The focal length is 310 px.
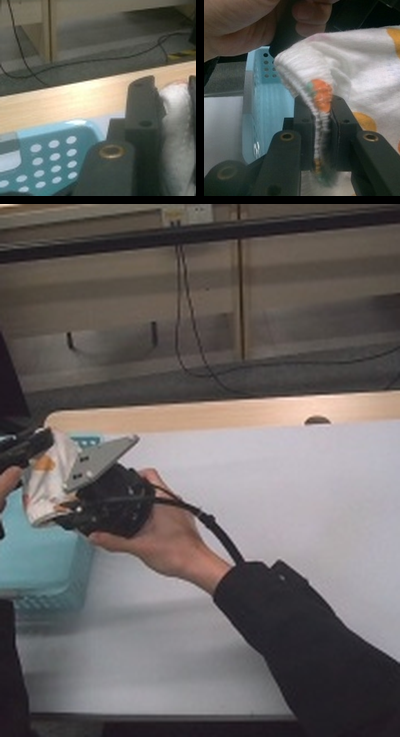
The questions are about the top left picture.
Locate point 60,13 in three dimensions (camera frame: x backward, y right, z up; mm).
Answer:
(-1509, -177, 408)

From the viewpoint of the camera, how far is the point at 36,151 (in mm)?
273

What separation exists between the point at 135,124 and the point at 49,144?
0.661 ft

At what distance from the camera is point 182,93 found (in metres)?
0.10

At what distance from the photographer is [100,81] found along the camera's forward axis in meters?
0.50

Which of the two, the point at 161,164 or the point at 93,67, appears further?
the point at 93,67

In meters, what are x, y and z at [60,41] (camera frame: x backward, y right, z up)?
(-1.799, -0.209, 0.322)

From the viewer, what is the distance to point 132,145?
0.08m

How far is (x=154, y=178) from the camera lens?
0.08 metres

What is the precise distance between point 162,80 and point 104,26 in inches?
60.33

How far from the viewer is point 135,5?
1660 millimetres

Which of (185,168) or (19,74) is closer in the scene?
(185,168)

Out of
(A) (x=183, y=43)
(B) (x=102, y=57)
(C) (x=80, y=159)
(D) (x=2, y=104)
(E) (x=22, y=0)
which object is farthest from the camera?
(A) (x=183, y=43)

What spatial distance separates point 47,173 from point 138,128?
0.748ft

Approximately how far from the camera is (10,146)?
0.26 metres

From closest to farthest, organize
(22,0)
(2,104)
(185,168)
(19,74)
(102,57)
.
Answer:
(185,168)
(2,104)
(22,0)
(19,74)
(102,57)

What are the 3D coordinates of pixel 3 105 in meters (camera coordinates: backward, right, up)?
(-0.441, -0.126, -0.010)

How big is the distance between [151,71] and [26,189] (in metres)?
0.31

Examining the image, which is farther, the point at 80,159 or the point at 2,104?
the point at 2,104

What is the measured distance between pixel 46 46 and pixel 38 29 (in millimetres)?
91

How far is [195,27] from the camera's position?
1.63m

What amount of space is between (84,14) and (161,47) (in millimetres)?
537

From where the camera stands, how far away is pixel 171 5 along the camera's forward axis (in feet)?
5.79
